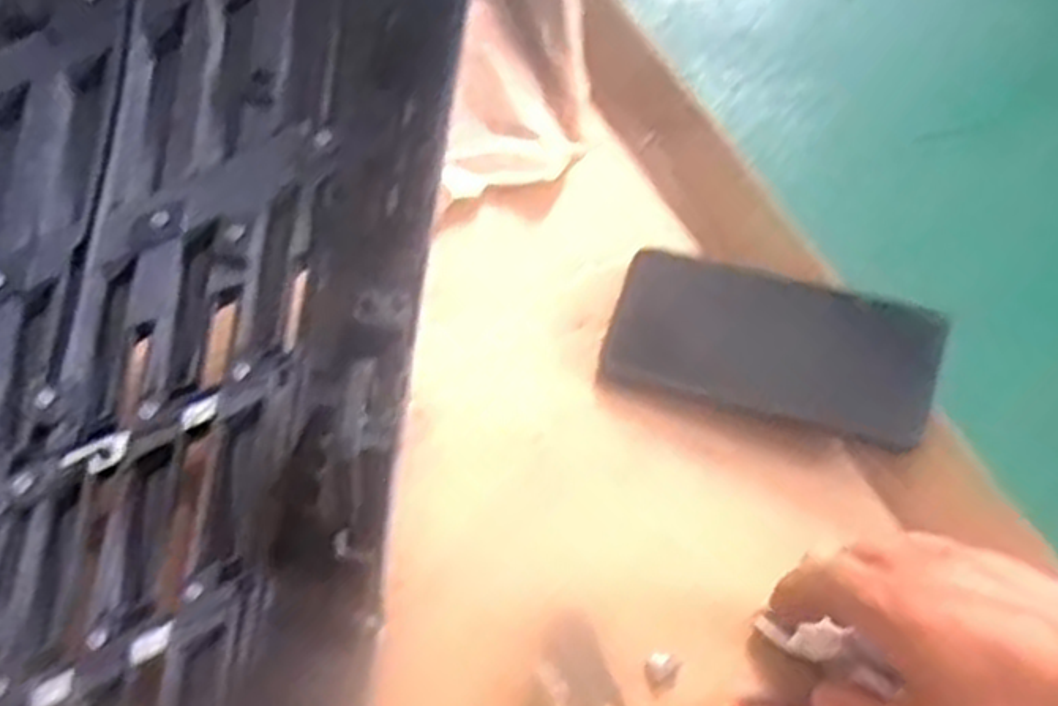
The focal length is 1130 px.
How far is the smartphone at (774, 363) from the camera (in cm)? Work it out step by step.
Opposite edges: (612, 310), (935, 386)
Physical size across the line of sight ≈ 17.2 cm
Apparent size = √((935 - 612)² + (386 - 310)²) = 332 px
Depth = focal length · physical size / apparent size = 1130 · 17.2 / 332 = 58.5 cm
